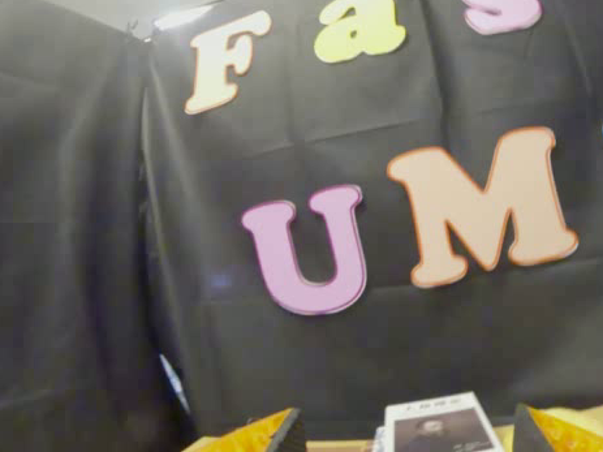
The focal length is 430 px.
1. Need depth of the spot at [565, 128] from the camera. Report lengths in mm. Digits only.
777
2. Need depth of the spot at [254, 147] from the camera. Report lengths in mm. Digits only.
1112
3. Can you tell if the spot at [186, 100] is closer to the camera than the spot at [543, 324]?
No
4. How far is it from the spot at [205, 291] over to the spot at [209, 214] in mm? Digits only.
232
5. What is the distance between the camera and the spot at [209, 214] in mm? Digits only.
1145
